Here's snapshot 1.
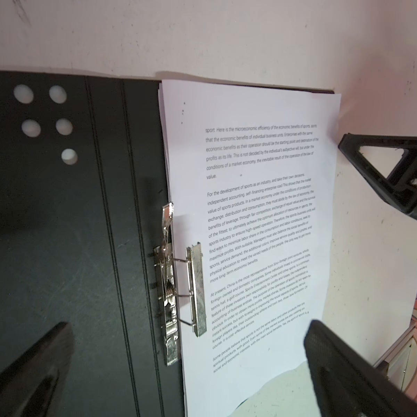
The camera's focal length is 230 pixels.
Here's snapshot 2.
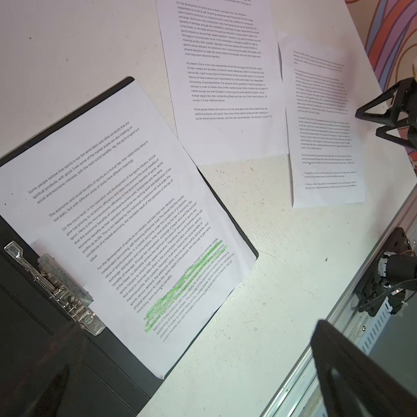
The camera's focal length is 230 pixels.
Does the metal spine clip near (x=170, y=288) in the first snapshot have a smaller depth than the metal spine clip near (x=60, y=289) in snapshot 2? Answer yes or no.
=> Yes
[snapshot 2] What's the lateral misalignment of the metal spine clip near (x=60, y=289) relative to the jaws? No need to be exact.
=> 142 mm left
